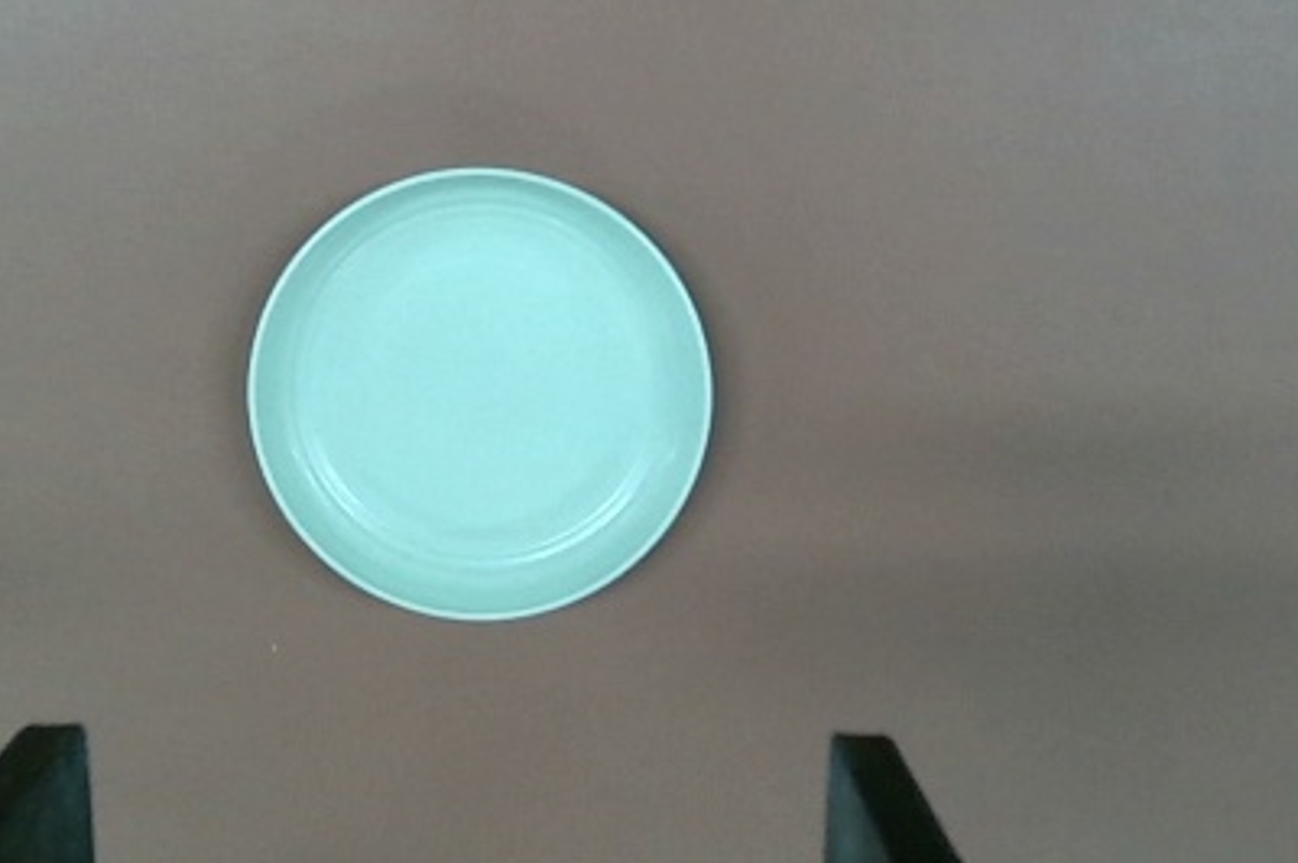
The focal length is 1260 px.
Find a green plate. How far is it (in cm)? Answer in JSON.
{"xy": [475, 361], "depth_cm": 55.7}
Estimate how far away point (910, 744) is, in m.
0.586
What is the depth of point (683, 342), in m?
0.541
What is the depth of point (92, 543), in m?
0.576
